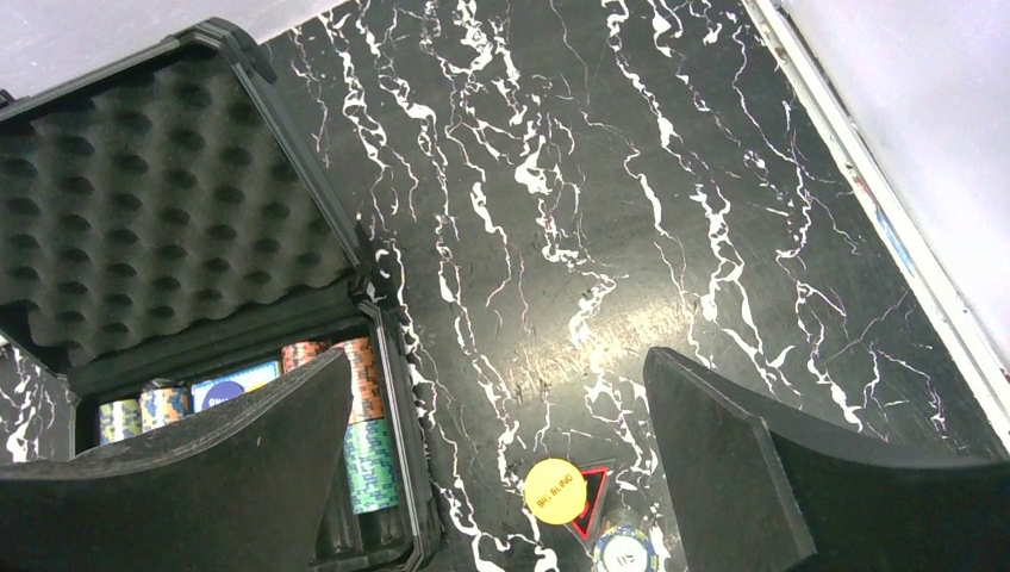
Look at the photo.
For a 10 centimeters opening, is the yellow disc at column 555, row 482 narrow enough?
1. Yes 2. No
Answer: 1. Yes
Let me know the depth of the black case.
1. 24.5 centimeters 2. 46.0 centimeters
Answer: 2. 46.0 centimeters
